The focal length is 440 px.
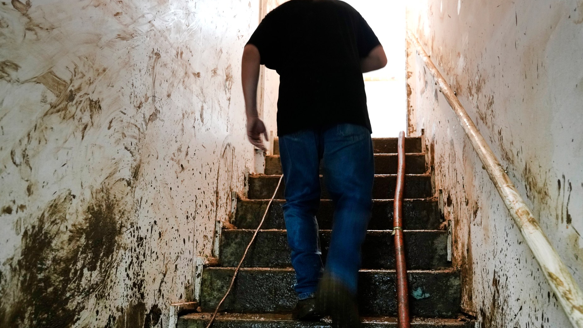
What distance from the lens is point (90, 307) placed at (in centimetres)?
126

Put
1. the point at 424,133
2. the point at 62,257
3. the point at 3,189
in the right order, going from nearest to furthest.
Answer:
the point at 3,189 < the point at 62,257 < the point at 424,133

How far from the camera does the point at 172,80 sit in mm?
1848

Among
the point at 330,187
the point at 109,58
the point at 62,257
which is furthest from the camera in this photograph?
the point at 330,187

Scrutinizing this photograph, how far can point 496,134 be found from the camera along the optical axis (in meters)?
1.39

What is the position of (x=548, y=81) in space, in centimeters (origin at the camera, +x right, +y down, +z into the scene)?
(60, -19, 100)

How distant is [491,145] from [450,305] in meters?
0.72

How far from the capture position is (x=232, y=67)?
272 cm

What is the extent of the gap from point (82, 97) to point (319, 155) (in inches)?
32.4

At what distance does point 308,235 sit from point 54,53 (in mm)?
999

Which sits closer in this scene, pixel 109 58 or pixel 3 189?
pixel 3 189

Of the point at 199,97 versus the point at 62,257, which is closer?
the point at 62,257

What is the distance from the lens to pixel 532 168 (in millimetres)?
1088

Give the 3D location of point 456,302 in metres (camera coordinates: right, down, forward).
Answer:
(0.68, 0.57, 1.77)

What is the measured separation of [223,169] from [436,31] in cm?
144

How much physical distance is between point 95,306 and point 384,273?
1087 mm

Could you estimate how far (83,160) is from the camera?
124 centimetres

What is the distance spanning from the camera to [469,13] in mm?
1788

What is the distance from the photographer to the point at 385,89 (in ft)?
18.9

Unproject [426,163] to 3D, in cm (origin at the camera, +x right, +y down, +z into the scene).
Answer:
(90, 0, 287)

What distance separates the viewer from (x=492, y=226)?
142 cm

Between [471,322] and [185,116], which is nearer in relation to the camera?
[471,322]

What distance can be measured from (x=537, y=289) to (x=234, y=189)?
6.27 ft
